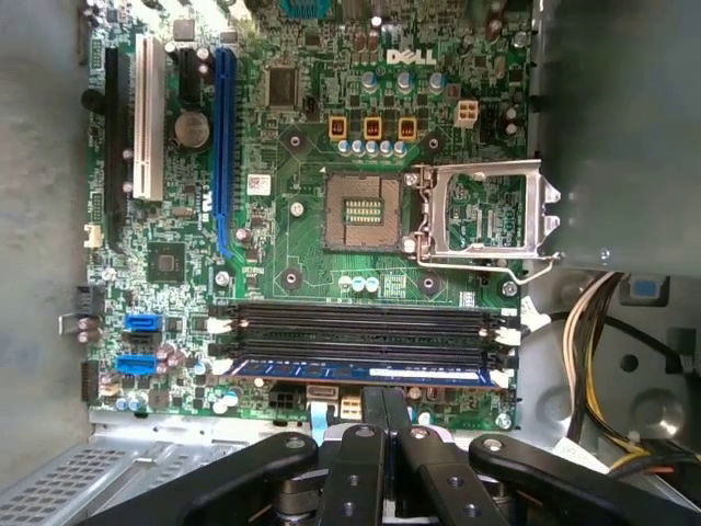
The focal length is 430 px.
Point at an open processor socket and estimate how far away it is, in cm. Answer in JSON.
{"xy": [362, 209], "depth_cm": 23.6}
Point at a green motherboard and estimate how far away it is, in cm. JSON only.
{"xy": [297, 144], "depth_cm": 23.8}
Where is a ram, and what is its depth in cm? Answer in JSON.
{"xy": [362, 374], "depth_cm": 21.9}
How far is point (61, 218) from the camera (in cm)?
23.2
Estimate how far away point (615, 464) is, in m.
0.199
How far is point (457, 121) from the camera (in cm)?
22.3
